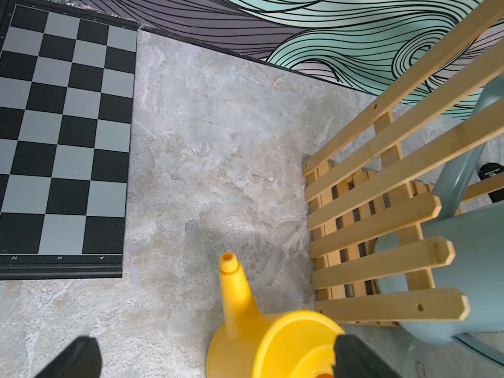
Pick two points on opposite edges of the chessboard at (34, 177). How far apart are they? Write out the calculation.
Real span ≈ 31.5 cm
Edge pixels: (14, 278), (68, 6)
Span in pixels = √((68 - 14)² + (278 - 6)²) = 277 px
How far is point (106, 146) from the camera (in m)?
0.30
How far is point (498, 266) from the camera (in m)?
0.24
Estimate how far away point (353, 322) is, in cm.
28.0
